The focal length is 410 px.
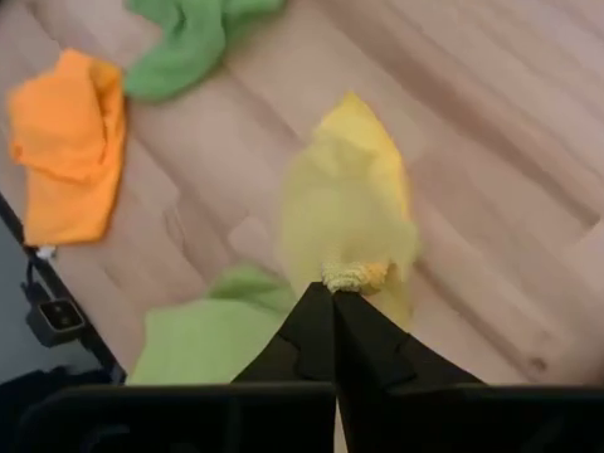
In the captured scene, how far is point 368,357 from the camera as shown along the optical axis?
0.069 m

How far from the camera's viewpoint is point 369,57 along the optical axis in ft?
1.407

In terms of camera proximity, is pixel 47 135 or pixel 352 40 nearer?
pixel 352 40

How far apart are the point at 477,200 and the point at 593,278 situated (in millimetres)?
118

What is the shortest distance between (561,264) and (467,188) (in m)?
0.107

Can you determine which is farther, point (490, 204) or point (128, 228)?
point (128, 228)

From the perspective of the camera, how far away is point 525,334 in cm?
36.8

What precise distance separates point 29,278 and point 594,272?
0.622 meters

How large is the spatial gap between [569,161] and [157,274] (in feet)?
1.447

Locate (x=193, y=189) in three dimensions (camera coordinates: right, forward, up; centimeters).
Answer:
(-12.6, 47.0, 4.3)

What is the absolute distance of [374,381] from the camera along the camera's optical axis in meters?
0.065

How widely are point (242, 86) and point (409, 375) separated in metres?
0.452

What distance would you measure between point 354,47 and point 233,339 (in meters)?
0.329

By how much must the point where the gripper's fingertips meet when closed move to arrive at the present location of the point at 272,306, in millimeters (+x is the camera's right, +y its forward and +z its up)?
(-39, 302, -62)

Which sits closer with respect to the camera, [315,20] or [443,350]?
[443,350]

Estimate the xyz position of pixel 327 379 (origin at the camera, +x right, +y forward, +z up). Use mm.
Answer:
(4, 60, -23)

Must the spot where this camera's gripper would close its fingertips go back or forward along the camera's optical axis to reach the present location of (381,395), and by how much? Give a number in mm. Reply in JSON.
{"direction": "back", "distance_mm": 47}

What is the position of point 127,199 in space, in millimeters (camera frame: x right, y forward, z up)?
(-213, 493, 33)

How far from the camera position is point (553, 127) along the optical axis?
1.239 ft

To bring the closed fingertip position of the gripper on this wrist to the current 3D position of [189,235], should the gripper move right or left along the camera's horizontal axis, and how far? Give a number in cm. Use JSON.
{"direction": "left", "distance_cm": 13.9}

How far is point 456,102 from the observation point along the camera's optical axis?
15.82 inches

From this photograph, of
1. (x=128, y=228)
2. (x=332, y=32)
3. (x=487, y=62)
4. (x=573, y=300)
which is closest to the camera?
(x=573, y=300)

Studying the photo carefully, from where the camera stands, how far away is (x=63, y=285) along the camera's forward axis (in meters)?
0.509

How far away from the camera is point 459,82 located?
40.3 centimetres

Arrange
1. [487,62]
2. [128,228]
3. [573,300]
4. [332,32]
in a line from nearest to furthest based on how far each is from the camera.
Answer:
[573,300] < [487,62] < [332,32] < [128,228]

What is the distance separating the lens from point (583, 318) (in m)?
0.357

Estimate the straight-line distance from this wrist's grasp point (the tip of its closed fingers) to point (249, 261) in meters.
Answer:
0.342
